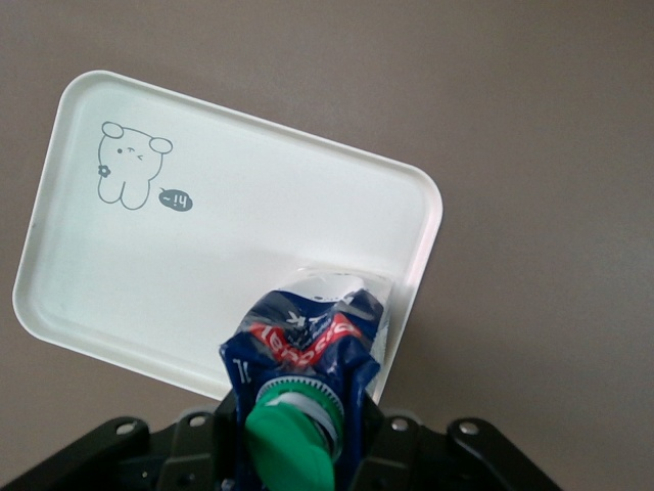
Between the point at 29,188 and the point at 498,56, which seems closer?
the point at 498,56

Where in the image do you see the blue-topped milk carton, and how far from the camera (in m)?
[302,378], 0.127 m

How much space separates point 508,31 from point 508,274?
18.4 centimetres

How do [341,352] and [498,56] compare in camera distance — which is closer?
[341,352]

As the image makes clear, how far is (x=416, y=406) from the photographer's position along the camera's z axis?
31.7 cm

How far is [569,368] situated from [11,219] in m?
0.465

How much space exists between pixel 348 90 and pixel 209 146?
11.6 centimetres

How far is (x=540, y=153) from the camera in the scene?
0.300 m

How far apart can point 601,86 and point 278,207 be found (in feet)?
0.856

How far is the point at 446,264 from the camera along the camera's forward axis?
1.012ft

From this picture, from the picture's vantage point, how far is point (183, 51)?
1.003 feet

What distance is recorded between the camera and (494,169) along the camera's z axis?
0.302 meters

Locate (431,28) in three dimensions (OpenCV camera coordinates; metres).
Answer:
(0.077, -0.166, 0.297)

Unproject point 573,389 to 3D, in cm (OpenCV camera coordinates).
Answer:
(19.4, 11.3, 31.1)

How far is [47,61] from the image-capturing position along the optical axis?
31.0cm

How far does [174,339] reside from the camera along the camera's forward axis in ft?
1.051

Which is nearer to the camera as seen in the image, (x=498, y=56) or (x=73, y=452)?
(x=73, y=452)

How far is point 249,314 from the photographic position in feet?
0.540
